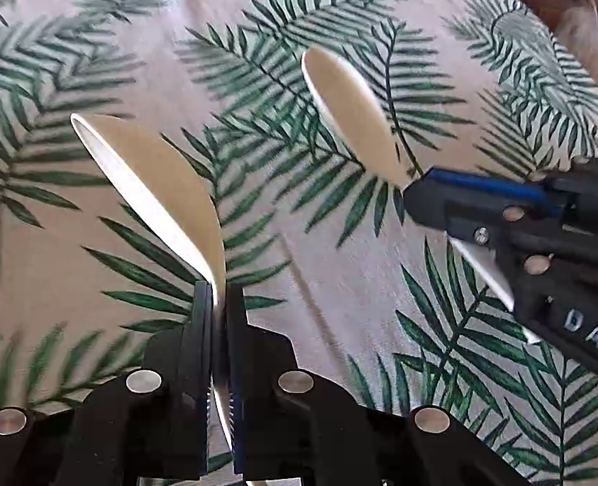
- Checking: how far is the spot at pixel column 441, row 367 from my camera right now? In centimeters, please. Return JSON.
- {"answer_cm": 17.2}
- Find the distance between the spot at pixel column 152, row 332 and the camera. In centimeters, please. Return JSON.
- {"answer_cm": 15.4}
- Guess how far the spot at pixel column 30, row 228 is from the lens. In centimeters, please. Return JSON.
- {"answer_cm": 15.9}
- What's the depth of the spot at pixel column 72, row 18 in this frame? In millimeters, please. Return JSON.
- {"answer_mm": 225}
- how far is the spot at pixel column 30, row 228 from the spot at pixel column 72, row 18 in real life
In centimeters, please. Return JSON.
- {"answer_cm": 15.6}
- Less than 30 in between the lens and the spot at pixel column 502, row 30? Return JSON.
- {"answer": true}
